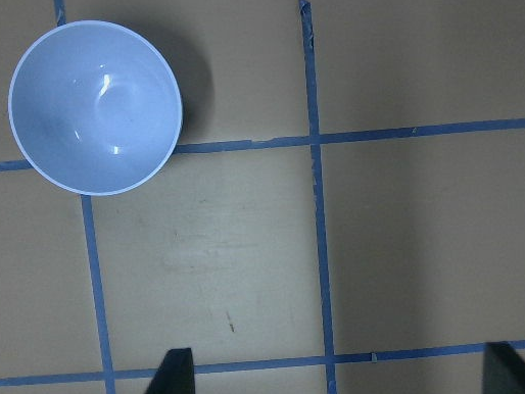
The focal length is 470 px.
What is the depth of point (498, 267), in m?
0.50
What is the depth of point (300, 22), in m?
0.46
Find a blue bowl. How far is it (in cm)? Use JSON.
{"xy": [96, 102], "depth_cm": 46.9}
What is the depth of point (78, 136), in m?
0.47
